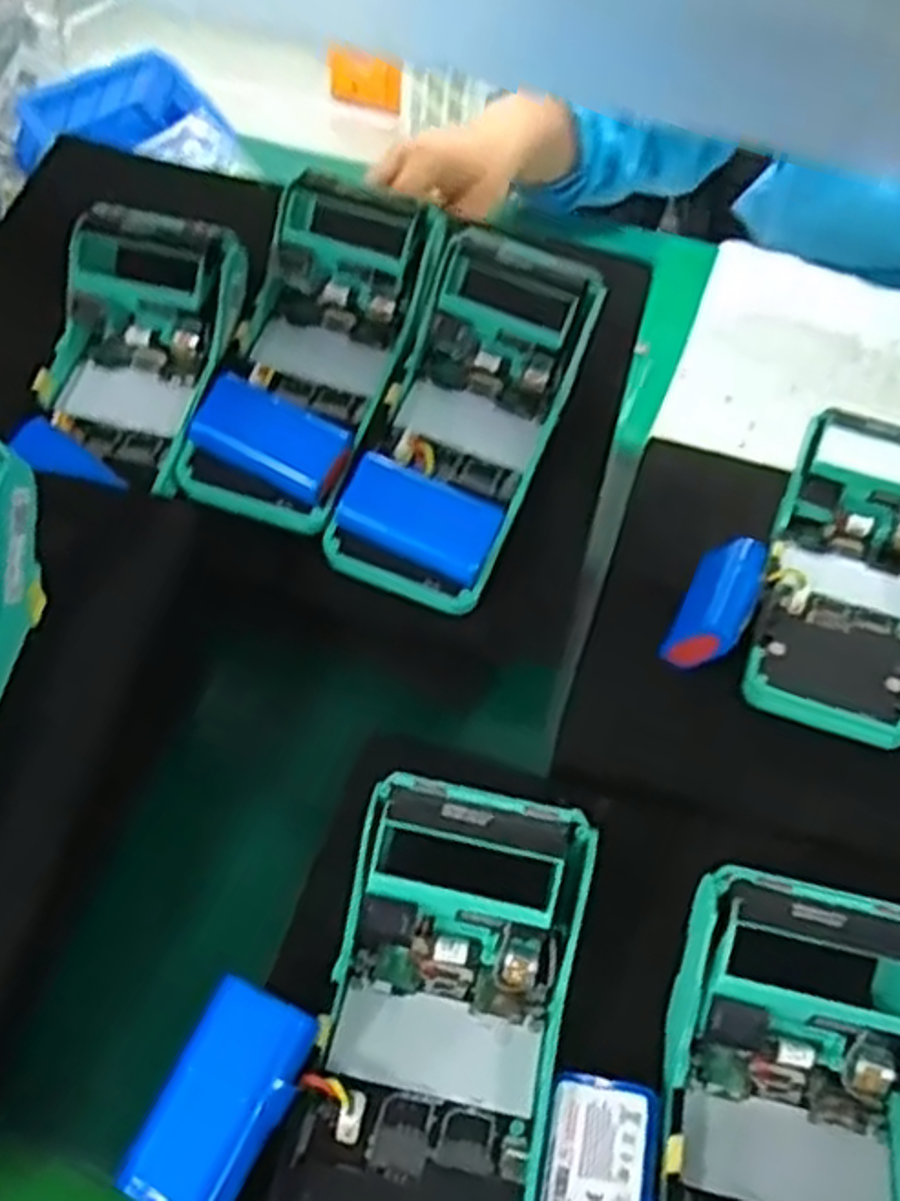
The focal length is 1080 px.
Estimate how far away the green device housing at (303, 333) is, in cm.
51.1
